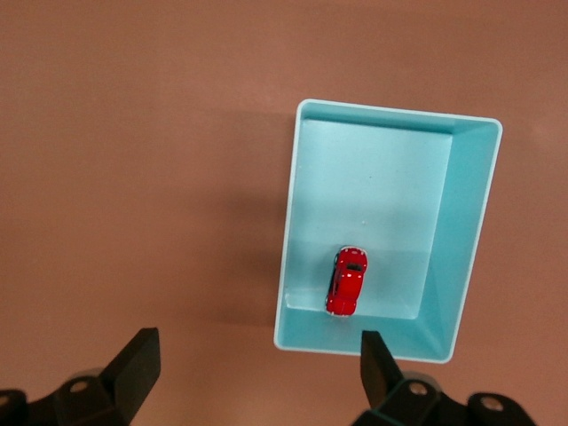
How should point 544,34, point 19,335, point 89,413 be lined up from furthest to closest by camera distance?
1. point 19,335
2. point 544,34
3. point 89,413

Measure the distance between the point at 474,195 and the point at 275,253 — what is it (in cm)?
28.5

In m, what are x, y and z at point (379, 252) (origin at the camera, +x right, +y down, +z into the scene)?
(0.144, 0.059, 0.530)

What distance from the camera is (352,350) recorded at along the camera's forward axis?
45.9cm

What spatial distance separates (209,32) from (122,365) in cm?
46.7

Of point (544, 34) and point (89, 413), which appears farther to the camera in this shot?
point (544, 34)

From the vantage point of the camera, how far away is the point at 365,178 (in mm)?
508

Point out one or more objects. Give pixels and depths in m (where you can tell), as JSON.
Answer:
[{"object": "box", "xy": [288, 223]}, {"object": "toy", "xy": [346, 280], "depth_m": 0.496}]

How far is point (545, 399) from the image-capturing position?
22.81 inches

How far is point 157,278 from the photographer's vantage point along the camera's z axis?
0.540m

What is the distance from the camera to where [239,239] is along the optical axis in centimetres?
52.7

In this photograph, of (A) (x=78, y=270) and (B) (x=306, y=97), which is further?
(A) (x=78, y=270)

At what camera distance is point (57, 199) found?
0.516 metres

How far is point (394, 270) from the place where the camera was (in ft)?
1.760

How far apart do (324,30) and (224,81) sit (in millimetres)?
154

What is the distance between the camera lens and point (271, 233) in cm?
52.5

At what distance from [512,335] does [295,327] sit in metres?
0.364

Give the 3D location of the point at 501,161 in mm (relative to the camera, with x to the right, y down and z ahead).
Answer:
(318, -77, 502)
